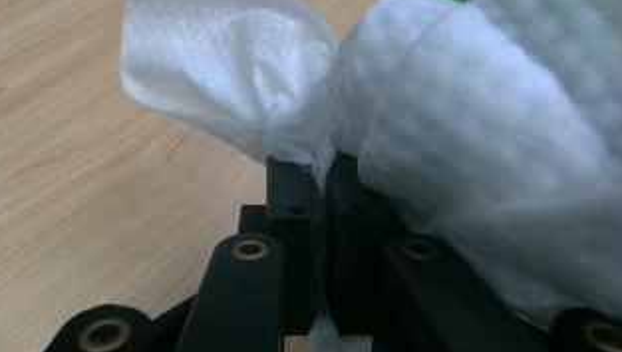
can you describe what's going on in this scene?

a black gripper is pinching a piece of soft, white, textured material that looks like a wipe or tissue. more of the white material bulges out on the right, with a pale greenish patch near the top corner. it's all seen above a light wood-grain surface.

Distance of the point near (446, 128) from the lens?

Around 0.074 m.

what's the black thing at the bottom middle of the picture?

a robot gripper

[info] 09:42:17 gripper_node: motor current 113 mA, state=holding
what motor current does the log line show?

113 mA

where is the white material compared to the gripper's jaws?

part of the white material is pinched between the gripper's two jaws.

Please report the distance between the lens and the surface at (545, 215).

Around 0.067 m.

